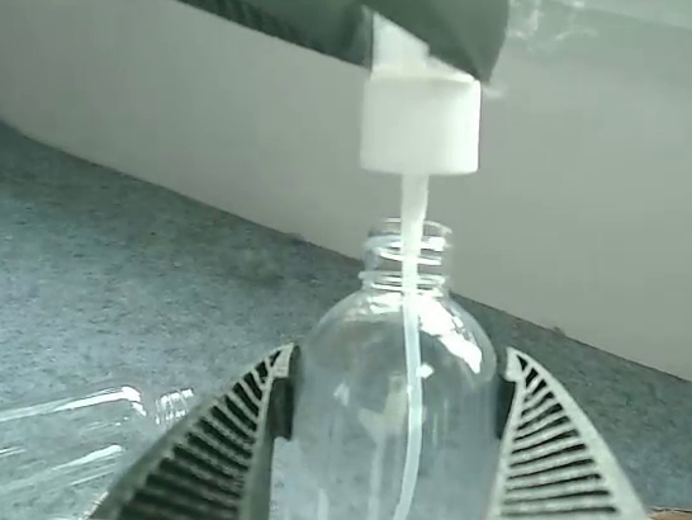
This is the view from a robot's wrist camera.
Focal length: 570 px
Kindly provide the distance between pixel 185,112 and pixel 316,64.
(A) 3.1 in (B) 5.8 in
(B) 5.8 in
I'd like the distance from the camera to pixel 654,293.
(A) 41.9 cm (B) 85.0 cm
(A) 41.9 cm
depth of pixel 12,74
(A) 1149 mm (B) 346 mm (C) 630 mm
(C) 630 mm
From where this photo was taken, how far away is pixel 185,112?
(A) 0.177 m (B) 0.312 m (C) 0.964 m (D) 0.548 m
(D) 0.548 m
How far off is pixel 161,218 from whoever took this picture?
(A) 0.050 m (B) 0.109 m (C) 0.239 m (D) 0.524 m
(D) 0.524 m
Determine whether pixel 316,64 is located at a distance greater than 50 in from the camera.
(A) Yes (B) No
(B) No
